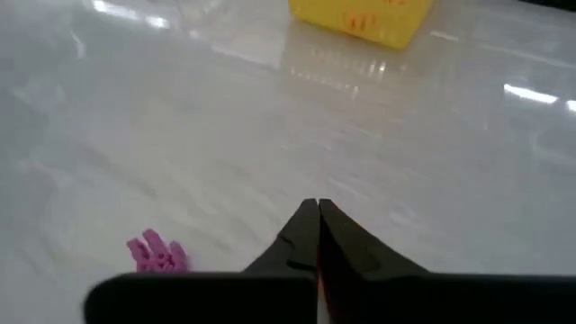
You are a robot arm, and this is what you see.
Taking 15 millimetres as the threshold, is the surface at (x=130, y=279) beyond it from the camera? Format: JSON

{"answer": true}

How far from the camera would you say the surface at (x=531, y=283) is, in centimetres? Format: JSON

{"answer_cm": 3.5}

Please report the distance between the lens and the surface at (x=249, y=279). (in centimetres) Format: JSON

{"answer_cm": 3.5}

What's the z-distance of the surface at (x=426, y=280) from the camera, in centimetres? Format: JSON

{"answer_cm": 3.6}

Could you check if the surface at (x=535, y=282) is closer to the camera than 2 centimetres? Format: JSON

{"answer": false}

